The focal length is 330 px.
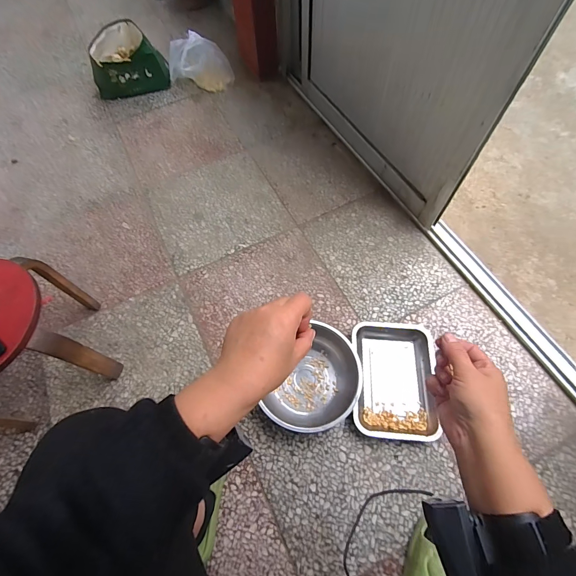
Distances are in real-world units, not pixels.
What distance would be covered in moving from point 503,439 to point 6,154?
1.78m

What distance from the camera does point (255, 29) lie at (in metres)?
1.25

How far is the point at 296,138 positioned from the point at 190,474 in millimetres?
1194

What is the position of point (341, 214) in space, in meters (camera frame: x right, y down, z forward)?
(0.170, -0.234, 1.044)

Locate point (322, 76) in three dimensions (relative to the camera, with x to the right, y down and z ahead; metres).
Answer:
(0.123, -0.759, 1.159)

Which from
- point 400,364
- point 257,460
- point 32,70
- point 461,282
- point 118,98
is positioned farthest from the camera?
point 32,70

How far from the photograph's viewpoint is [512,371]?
0.83 meters

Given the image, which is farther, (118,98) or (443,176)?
(118,98)

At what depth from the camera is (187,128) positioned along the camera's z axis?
4.177 feet

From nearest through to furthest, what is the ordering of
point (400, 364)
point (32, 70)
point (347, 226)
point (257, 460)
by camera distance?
point (257, 460) < point (400, 364) < point (347, 226) < point (32, 70)

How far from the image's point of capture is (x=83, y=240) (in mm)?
1032

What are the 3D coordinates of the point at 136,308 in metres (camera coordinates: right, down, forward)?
(-0.432, 0.058, 0.909)

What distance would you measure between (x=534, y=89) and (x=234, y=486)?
1996mm

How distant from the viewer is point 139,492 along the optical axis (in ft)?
0.81

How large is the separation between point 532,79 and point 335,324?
1.62 meters

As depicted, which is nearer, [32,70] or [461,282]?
[461,282]

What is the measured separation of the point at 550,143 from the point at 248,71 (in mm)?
1328

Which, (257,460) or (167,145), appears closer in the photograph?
(257,460)

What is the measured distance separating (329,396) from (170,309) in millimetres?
492

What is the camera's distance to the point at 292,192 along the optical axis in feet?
3.60

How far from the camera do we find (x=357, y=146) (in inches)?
44.45

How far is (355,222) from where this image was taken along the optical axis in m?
1.03

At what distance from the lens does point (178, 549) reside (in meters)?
0.29
